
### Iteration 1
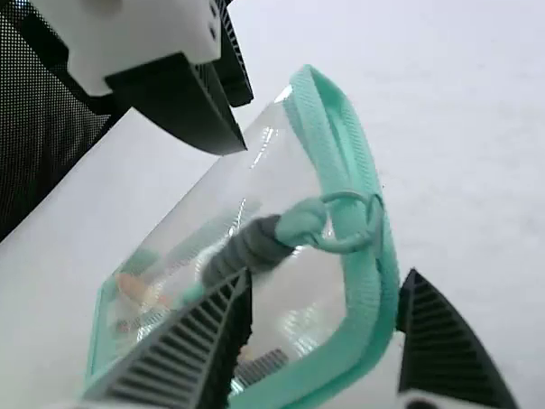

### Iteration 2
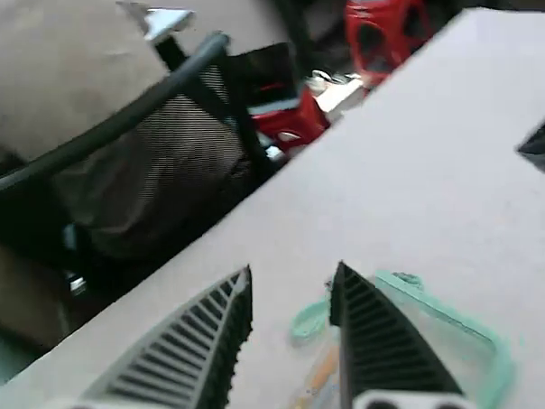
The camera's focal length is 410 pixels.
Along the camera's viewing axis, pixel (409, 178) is 431mm out.
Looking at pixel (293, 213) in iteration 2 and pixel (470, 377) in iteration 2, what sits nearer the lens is pixel (470, 377) in iteration 2.
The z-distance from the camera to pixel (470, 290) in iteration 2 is 333mm.
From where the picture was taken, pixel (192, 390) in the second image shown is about 86mm away.
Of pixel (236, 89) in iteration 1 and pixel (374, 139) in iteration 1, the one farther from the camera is pixel (374, 139) in iteration 1.
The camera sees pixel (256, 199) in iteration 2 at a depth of 535mm.
